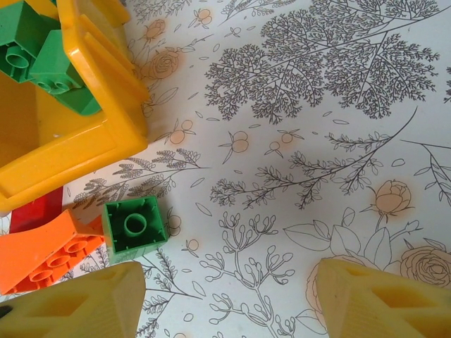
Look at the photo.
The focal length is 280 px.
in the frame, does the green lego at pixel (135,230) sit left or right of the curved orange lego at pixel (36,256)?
Right
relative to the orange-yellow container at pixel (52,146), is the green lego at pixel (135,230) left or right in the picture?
Right
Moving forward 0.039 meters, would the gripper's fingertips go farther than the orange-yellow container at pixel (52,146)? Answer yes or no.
No
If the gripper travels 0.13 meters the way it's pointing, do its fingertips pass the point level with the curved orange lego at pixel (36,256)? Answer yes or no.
Yes
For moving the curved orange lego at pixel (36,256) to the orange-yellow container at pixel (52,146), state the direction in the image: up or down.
Up
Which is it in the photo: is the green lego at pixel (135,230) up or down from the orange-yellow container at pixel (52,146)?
Down
